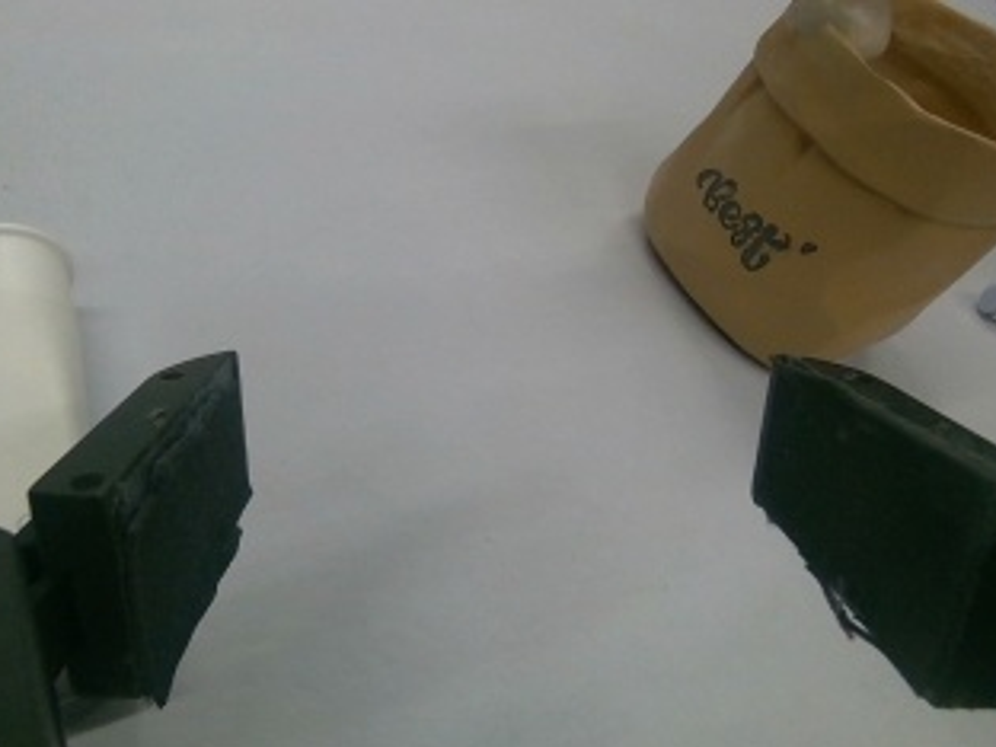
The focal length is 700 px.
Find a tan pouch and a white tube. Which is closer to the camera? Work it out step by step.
Tan pouch: pixel (860, 167), depth ~ 15.4 cm
White tube: pixel (1, 272), depth ~ 13.3 cm
Comparison: 13.3 < 15.4
Closer: white tube
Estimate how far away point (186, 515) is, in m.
0.075
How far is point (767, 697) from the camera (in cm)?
14.0
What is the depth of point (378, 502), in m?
0.148
